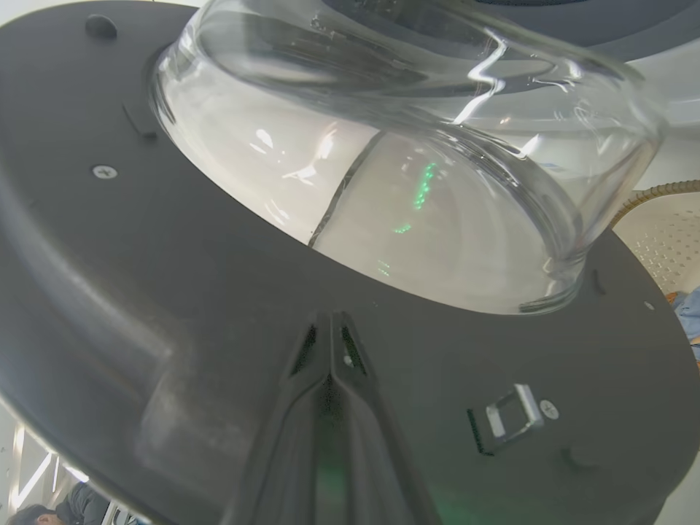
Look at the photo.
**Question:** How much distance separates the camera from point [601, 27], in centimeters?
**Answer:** 27.1

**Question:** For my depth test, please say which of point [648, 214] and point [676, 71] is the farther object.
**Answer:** point [648, 214]

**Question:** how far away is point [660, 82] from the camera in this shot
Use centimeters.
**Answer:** 29.4

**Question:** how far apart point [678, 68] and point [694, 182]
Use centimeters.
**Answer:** 16.1

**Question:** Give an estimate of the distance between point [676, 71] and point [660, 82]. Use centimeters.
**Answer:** 1.9

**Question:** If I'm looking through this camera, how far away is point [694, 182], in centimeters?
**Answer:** 37.9

